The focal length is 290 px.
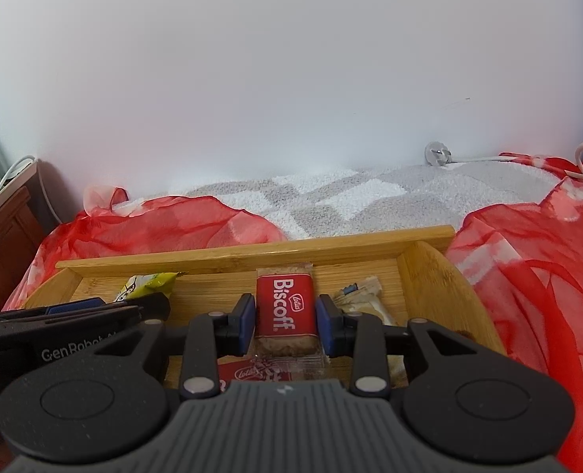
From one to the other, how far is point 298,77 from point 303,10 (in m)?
0.08

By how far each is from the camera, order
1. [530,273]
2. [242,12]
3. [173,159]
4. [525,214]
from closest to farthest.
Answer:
[530,273], [525,214], [242,12], [173,159]

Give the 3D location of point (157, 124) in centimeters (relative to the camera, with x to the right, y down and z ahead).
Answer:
(-18.2, -15.2, 35.2)

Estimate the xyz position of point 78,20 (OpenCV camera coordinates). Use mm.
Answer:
(-293, -295, 238)

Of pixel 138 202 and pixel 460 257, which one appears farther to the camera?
pixel 138 202

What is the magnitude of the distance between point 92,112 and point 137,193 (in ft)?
0.51

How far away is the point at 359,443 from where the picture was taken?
0.04 m

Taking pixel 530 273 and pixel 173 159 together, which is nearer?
pixel 530 273

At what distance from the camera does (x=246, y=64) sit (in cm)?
29.6

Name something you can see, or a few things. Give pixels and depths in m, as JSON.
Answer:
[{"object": "red biscuit pack", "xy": [285, 309], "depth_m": 0.151}]

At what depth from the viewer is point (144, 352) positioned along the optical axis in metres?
0.07

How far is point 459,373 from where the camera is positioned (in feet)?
0.18

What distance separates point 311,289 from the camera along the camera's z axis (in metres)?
0.16

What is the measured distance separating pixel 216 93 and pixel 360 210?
223mm

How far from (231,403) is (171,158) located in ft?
1.30

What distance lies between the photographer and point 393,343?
0.289 ft

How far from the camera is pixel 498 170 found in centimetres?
28.7

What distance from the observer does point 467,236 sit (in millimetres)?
194
